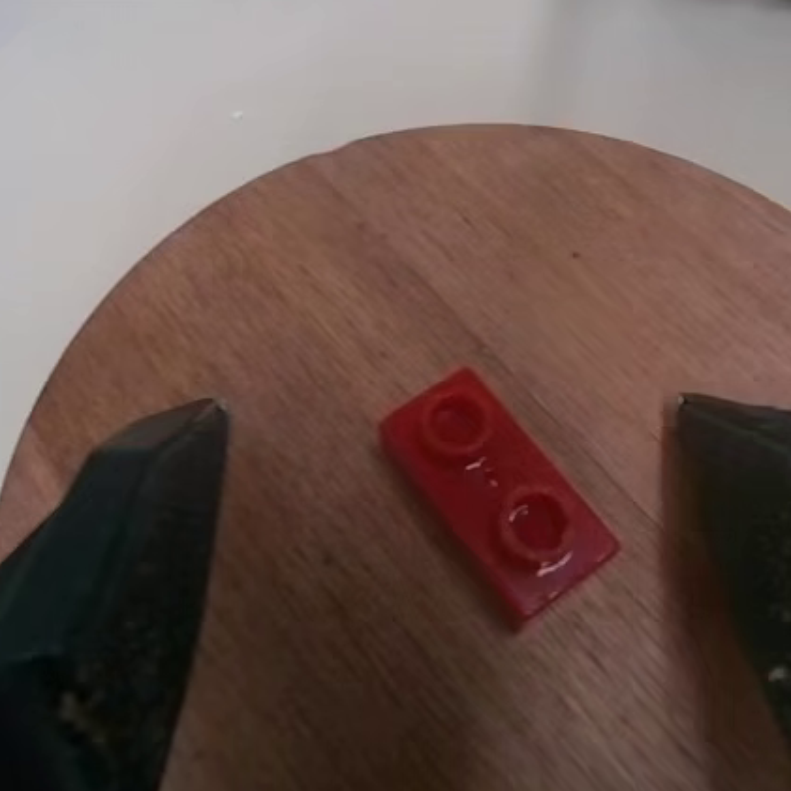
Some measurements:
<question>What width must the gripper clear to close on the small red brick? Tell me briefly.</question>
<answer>It's about 1.7 cm across.</answer>
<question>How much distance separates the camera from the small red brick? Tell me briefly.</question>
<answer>9.7 cm from the camera.</answer>
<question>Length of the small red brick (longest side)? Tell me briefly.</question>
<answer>3.2 cm end to end.</answer>
